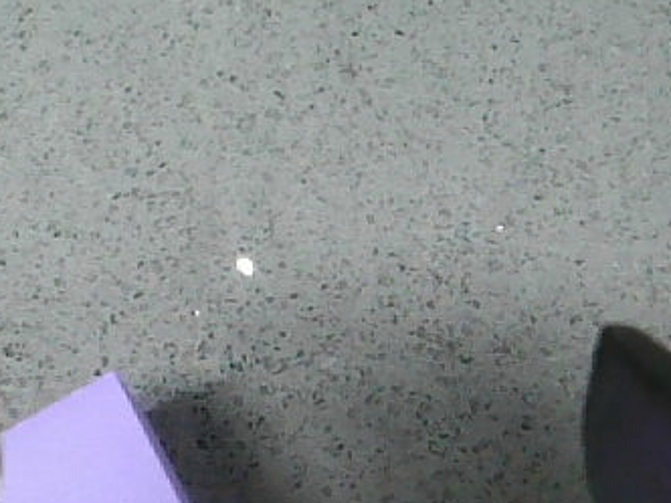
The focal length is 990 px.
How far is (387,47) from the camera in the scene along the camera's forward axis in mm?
349

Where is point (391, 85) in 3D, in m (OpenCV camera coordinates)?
(0.020, -0.058, 0.344)

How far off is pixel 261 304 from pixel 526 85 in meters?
0.120

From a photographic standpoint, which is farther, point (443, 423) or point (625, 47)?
point (625, 47)

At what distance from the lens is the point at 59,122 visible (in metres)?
0.334

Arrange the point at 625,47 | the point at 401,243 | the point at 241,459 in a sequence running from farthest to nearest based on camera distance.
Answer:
the point at 625,47 > the point at 401,243 > the point at 241,459

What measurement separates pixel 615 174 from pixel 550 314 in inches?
2.15

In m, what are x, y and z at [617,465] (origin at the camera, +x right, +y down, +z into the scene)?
(0.030, 0.022, 0.111)

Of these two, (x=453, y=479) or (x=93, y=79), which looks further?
(x=93, y=79)

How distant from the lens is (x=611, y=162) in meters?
0.339

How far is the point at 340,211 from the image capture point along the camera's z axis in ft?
1.079

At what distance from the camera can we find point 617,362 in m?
0.110

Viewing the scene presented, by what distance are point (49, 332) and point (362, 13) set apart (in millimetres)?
154

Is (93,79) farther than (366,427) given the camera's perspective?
Yes

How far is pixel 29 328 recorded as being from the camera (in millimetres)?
312

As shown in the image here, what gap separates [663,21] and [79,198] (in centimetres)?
21.5

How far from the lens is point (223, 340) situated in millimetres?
313

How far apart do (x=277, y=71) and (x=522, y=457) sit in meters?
0.149

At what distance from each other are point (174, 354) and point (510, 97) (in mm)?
143

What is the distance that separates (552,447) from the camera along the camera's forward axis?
1.013 ft

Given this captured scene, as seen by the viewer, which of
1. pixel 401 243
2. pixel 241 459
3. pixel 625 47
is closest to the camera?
pixel 241 459

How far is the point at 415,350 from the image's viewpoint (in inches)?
12.43

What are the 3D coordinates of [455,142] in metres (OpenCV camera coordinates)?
(0.041, -0.037, 0.339)
